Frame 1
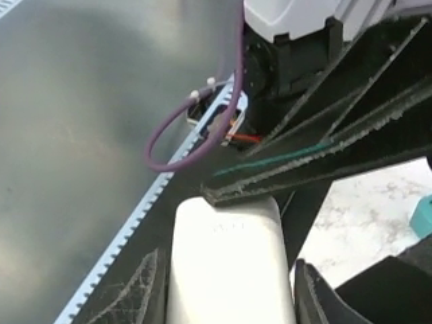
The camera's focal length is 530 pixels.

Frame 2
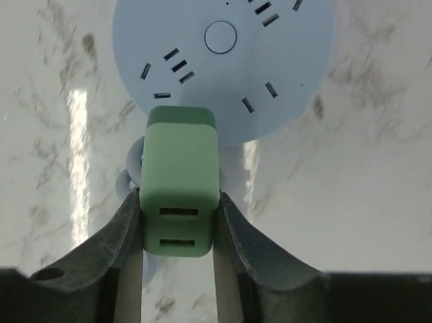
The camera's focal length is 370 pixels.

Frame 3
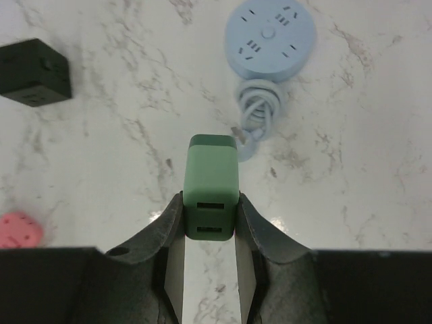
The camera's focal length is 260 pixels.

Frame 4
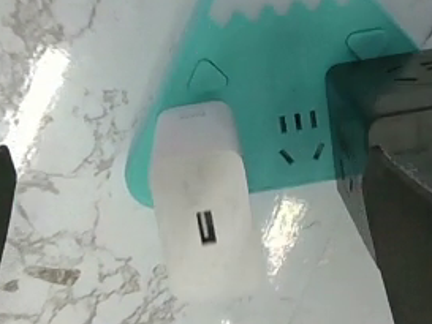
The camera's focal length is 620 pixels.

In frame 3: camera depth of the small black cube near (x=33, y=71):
12 inches
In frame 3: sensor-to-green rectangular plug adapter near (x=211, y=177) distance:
5 inches
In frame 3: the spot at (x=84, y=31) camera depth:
14 inches
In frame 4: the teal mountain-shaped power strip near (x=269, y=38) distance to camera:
9 inches
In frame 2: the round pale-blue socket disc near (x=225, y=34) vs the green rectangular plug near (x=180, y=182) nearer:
the green rectangular plug
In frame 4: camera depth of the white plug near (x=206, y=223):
8 inches
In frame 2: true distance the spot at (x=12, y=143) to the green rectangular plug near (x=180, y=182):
5 inches
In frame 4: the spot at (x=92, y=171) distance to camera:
12 inches
